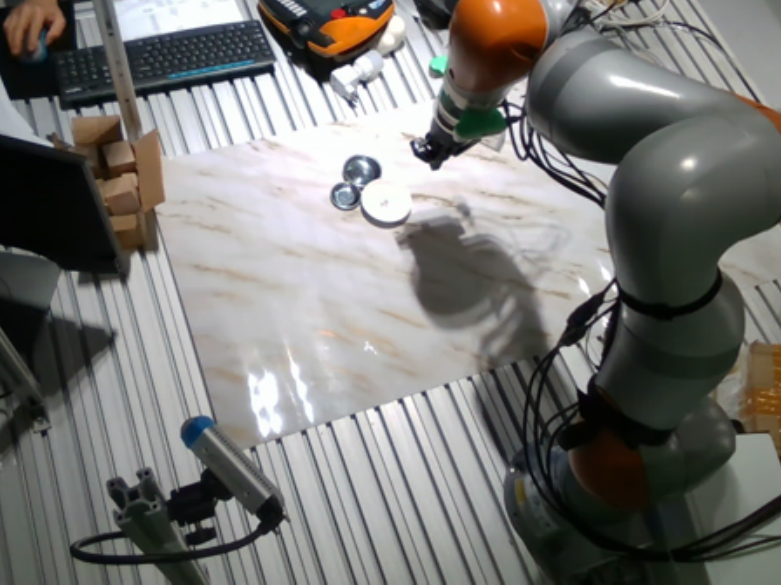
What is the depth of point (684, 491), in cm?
96.7
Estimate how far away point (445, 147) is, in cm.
132.4
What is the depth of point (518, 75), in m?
1.078
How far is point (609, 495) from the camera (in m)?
0.969
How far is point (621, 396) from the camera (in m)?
0.931
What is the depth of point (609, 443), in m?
0.945
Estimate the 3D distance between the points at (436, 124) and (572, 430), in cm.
54.2
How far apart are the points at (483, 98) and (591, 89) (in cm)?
27.5
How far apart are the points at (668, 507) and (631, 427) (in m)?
0.137
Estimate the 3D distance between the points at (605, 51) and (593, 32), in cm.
4.8
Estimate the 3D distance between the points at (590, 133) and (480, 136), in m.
0.470
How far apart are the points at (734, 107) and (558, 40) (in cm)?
22.1
